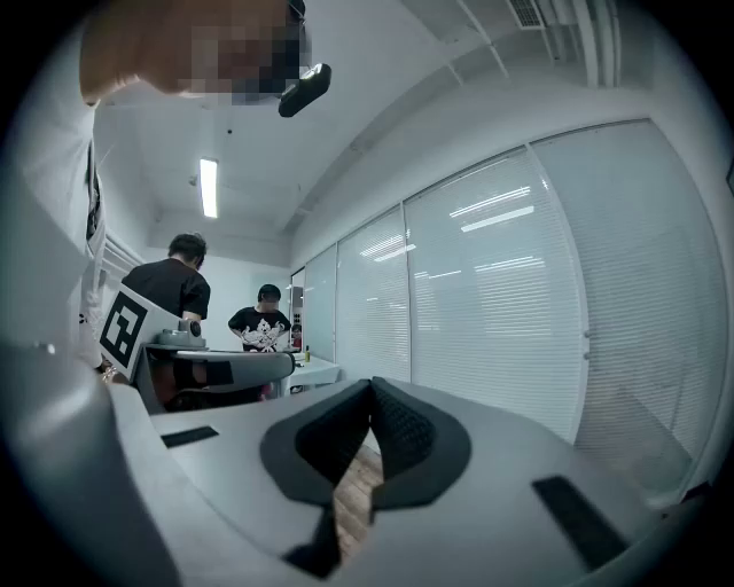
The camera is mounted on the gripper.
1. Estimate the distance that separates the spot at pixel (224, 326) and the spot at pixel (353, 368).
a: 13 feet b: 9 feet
b
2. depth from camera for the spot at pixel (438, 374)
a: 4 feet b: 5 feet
a
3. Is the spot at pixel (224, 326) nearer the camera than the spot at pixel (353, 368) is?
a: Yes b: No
b
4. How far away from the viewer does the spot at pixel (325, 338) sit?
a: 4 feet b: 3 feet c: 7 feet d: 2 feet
c
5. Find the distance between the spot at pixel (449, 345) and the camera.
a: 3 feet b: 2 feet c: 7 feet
a
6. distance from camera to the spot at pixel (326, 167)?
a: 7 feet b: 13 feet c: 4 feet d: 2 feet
a
